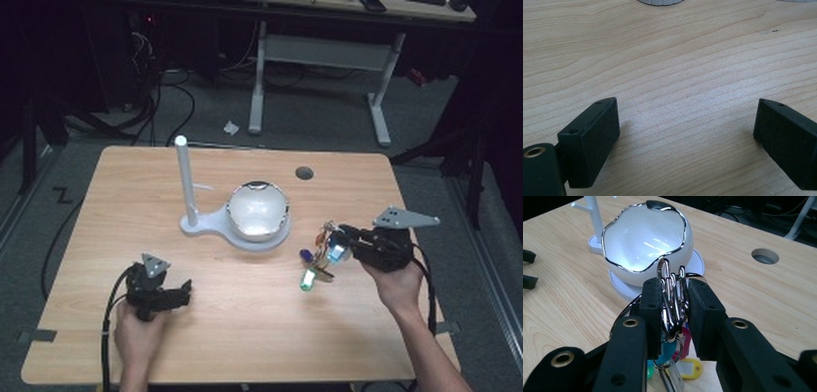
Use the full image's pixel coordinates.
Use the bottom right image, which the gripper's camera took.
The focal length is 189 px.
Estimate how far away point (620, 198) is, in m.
0.572
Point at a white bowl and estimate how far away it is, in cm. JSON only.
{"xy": [643, 236], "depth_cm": 27.3}
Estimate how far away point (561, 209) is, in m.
0.541
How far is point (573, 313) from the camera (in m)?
0.292
